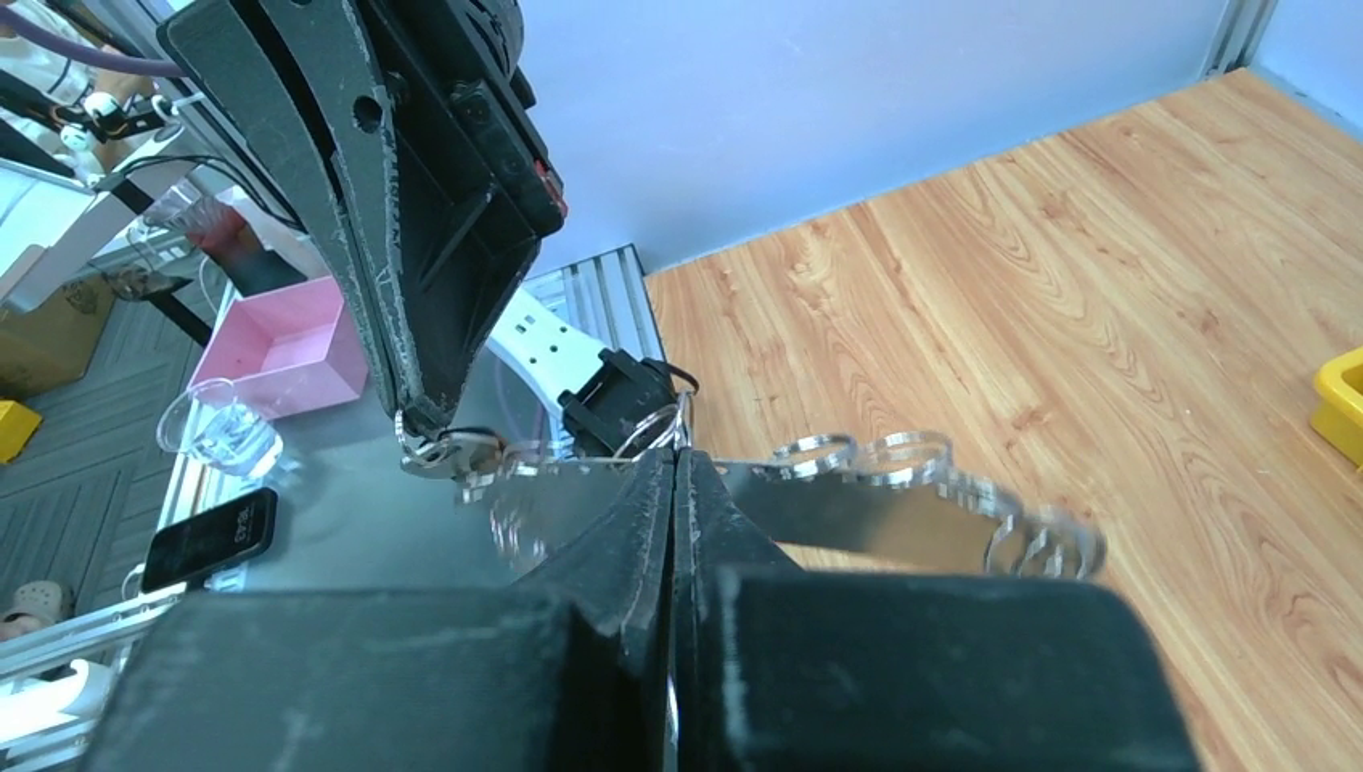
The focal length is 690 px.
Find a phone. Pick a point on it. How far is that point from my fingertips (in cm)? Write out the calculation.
Where the fingertips would meet: pixel (646, 465), depth: about 14.9 cm
Phone: pixel (214, 539), depth: about 70.9 cm
Ahead = object depth - fingertip depth = 70.9 - 14.9 = 56.0 cm
Right of the fingertips: about -47.1 cm
Down from the fingertips: about 14.5 cm
Total distance = sqrt(ahead^2 + right^2 + down^2) = sqrt(56.0^2 + (-47.1)^2 + 14.5^2) = 74.6 cm
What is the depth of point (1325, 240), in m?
0.611
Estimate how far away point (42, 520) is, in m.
2.046
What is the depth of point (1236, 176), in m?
0.674
